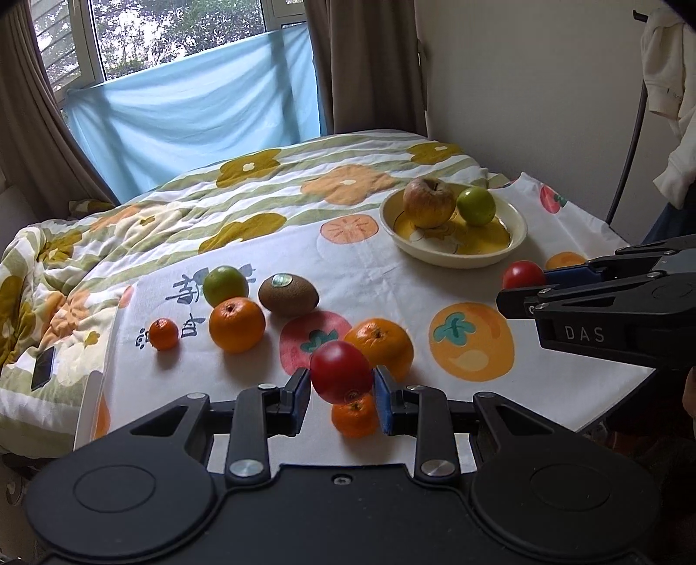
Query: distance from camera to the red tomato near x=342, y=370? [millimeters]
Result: About 142mm
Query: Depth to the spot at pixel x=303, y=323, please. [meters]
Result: About 0.338m
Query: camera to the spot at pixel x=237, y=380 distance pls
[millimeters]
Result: About 293mm
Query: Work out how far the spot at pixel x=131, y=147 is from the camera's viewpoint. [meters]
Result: About 1.261m
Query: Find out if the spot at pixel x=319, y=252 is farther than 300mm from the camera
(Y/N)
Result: Y
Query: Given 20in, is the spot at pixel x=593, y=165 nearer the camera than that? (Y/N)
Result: N
